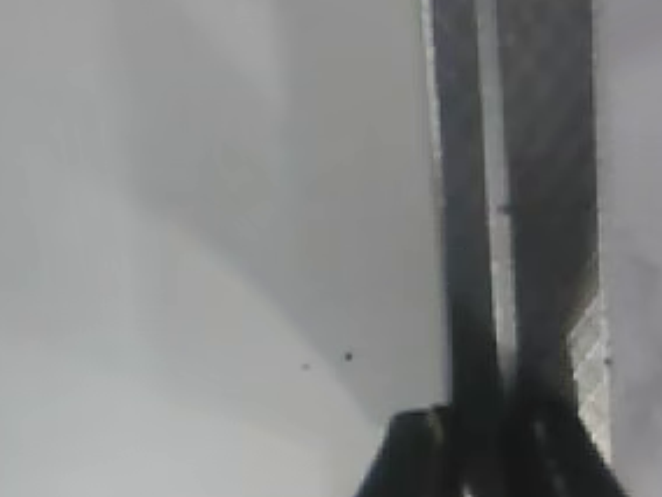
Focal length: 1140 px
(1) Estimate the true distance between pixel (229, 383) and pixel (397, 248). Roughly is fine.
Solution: Roughly 25 mm in a straight line.
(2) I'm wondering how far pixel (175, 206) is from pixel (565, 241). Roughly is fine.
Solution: Just about 41 mm.
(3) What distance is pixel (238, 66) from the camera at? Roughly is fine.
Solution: About 116 mm from the camera.
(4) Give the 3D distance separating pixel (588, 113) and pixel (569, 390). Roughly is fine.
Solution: 31 mm
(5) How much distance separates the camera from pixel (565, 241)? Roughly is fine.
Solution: 116 mm from the camera.
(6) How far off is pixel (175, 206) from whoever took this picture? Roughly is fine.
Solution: 122 mm from the camera.
